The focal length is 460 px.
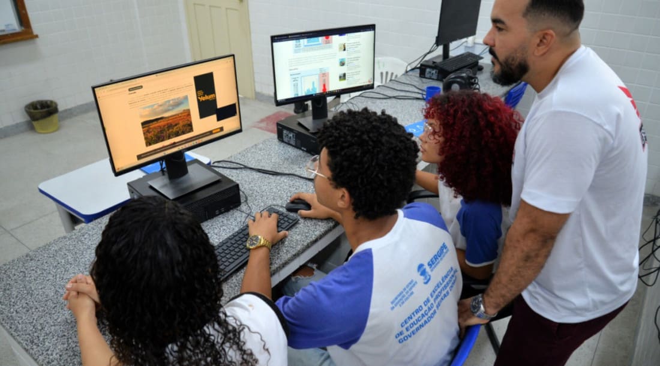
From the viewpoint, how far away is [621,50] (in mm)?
2924

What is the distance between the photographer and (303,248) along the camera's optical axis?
1467mm

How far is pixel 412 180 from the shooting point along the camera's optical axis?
1.14m

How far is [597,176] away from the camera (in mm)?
1085

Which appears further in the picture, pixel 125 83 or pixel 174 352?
pixel 125 83

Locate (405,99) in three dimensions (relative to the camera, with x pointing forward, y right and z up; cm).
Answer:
(262, 44, 48)

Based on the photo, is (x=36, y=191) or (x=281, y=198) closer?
(x=281, y=198)

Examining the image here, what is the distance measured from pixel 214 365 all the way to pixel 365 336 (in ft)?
1.08

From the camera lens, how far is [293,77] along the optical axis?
199 cm

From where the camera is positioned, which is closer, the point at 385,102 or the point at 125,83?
the point at 125,83

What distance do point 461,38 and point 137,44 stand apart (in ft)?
11.5

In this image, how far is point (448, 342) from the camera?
1144mm

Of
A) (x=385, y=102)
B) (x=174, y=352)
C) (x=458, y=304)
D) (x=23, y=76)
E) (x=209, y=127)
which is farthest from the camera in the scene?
(x=23, y=76)

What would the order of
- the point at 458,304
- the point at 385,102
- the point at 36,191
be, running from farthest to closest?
the point at 36,191 → the point at 385,102 → the point at 458,304

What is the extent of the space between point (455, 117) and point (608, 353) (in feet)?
4.79

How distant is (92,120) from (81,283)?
148 inches

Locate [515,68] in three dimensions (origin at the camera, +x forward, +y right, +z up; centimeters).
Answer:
(117, 48, 29)

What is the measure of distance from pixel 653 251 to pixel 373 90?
170cm

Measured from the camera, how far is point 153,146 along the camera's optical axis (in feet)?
4.95

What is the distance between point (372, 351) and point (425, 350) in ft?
0.43

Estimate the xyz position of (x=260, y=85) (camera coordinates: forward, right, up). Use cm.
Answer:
(478, -73, 102)

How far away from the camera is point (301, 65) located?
78.4 inches

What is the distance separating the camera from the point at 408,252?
3.50 ft
